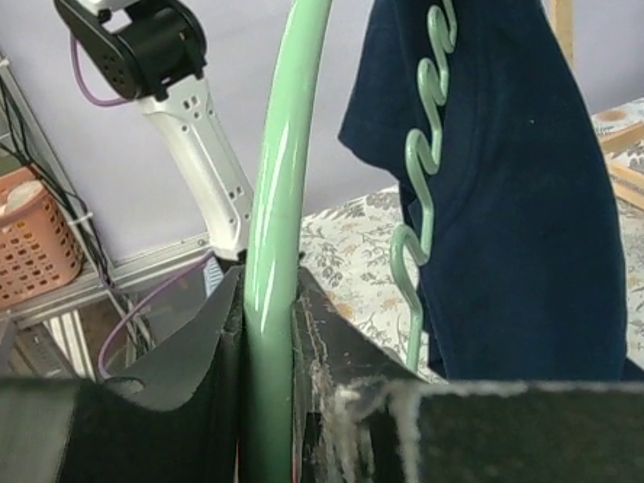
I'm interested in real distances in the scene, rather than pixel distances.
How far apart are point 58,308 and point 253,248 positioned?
926mm

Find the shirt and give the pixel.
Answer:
[499,141]

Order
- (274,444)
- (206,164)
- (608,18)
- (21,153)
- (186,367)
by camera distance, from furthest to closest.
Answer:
1. (608,18)
2. (21,153)
3. (206,164)
4. (274,444)
5. (186,367)

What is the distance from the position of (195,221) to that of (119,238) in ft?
0.43

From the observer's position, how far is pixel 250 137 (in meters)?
0.91

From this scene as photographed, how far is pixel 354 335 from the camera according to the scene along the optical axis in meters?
0.10

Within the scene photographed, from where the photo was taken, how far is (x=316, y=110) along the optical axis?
2.997 ft

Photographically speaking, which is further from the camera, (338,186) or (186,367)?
(338,186)

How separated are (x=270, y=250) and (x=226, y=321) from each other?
0.068 ft

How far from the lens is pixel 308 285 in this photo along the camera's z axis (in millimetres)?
128

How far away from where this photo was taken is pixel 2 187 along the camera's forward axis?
963 mm

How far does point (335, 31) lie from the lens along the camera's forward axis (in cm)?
85.8

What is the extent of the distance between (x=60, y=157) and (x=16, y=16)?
21.4cm

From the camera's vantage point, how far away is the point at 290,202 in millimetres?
123

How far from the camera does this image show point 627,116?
95.1 centimetres

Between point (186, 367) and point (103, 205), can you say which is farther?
point (103, 205)

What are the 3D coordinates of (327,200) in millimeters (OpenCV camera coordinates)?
(7, -71, 993)

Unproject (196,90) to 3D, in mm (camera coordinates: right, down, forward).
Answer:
(-123, -148, 541)
